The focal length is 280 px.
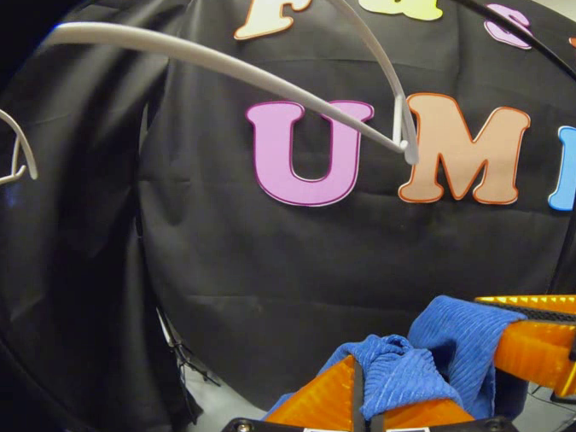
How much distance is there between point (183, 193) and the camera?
0.724 m

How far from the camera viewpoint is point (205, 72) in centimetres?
64.9

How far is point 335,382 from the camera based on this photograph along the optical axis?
0.095 m

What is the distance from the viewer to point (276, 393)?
82.9cm

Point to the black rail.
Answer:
[469,2]

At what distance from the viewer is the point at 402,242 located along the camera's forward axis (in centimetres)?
60.3

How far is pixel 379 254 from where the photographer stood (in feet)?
2.036

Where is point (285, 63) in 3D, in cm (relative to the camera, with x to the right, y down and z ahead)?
(-3.5, -41.5, 57.0)

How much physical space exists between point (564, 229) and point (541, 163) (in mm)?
214

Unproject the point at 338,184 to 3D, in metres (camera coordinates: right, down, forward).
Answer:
(0.113, -0.081, 0.613)

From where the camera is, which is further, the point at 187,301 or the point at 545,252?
the point at 187,301

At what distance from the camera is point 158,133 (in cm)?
73.1

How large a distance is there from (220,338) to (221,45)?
0.987 metres

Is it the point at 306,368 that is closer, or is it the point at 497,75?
the point at 497,75

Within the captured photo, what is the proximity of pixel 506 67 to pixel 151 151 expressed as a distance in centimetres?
105.3

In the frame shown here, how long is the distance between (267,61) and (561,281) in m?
1.033

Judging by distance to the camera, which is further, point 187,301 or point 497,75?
point 187,301

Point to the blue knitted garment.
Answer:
(449,349)

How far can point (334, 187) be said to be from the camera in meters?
0.616
